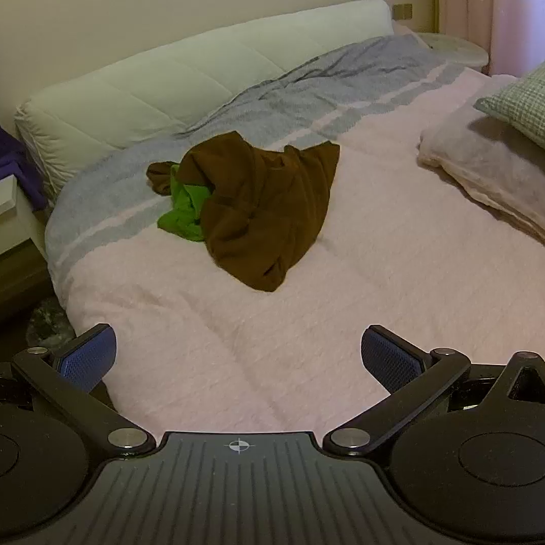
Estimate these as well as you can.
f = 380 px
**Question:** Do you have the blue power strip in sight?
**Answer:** No

